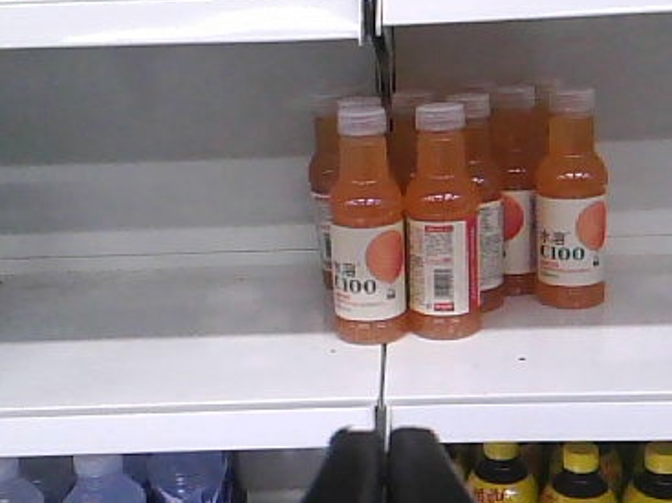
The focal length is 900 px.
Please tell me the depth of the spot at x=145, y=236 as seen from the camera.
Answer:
The z-distance from the camera to the spot at x=145, y=236 is 39.5 inches.
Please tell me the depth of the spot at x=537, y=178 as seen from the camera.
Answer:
The z-distance from the camera to the spot at x=537, y=178 is 32.0 inches.
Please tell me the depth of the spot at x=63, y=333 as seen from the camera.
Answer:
The z-distance from the camera to the spot at x=63, y=333 is 32.9 inches.
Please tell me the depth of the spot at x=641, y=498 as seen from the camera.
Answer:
The z-distance from the camera to the spot at x=641, y=498 is 29.3 inches.
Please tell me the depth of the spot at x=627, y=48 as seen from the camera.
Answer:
The z-distance from the camera to the spot at x=627, y=48 is 35.8 inches.
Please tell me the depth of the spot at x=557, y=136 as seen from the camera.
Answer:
The z-distance from the camera to the spot at x=557, y=136 is 31.1 inches.
